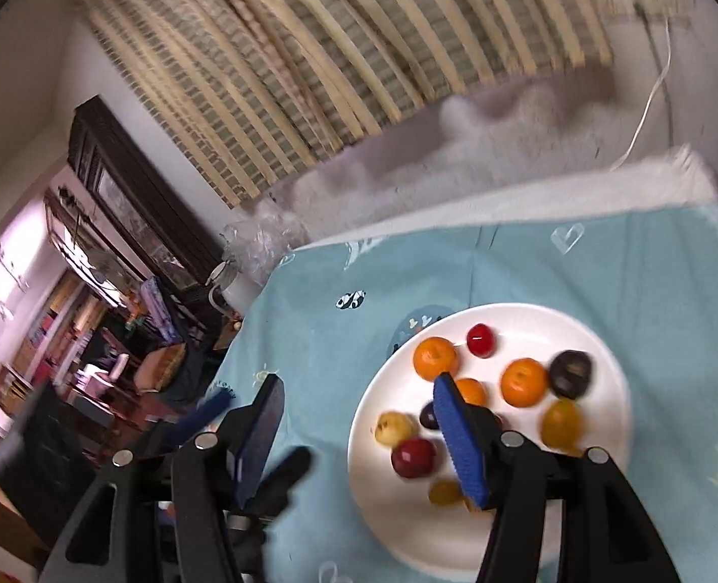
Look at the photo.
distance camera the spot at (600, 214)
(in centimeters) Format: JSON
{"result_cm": 30.3}
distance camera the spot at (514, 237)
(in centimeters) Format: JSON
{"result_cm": 37.6}
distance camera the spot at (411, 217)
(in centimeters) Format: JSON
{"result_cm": 54.9}
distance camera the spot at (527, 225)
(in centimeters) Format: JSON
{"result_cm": 37.4}
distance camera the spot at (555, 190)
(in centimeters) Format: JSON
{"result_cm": 38.3}
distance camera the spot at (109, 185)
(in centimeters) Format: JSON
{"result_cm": 118.8}
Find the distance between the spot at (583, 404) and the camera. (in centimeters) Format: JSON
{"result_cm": 19.8}
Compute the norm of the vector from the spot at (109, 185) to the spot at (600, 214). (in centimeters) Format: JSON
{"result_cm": 192.9}
